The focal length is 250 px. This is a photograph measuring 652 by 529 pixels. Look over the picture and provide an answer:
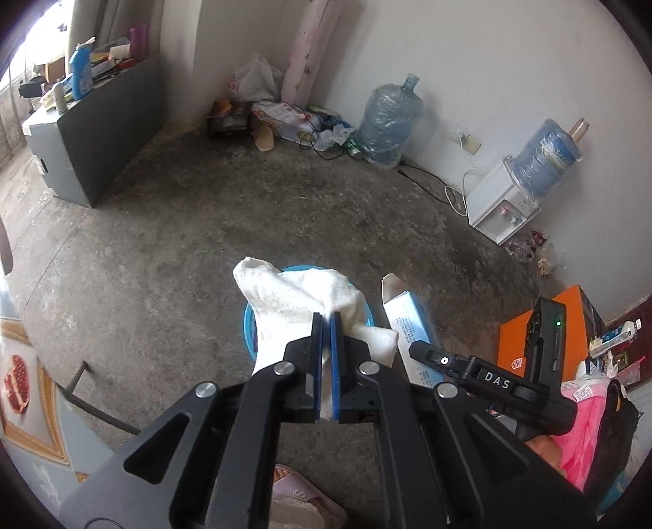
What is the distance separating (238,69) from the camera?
91.1 cm

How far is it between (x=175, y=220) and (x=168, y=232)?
0.161 feet

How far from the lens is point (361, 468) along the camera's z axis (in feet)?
1.655

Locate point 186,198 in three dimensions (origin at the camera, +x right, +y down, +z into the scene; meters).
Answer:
(-0.498, -0.216, 0.769)

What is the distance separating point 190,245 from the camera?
691 millimetres

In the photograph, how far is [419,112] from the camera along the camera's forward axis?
3.145 ft

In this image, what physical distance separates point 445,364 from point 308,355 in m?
0.141

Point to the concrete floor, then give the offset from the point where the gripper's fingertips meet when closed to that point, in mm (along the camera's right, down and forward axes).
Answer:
(204, 212), offset (-416, -194, 634)

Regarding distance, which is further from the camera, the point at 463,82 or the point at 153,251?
the point at 463,82

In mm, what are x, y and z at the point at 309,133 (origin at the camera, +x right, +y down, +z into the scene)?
(-81, -576, 1041)

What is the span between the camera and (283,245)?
2.598 feet

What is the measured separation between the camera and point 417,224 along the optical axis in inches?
41.29

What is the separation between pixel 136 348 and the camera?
1.624 ft

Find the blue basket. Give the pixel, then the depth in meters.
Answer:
(249, 326), 0.426 meters

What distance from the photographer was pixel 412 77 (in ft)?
2.859

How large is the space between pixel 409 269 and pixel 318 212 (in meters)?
0.397

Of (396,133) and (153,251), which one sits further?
(396,133)

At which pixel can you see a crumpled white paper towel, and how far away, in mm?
(302, 301), 137 mm

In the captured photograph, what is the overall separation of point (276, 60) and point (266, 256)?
1.110 meters

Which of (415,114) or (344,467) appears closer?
(344,467)
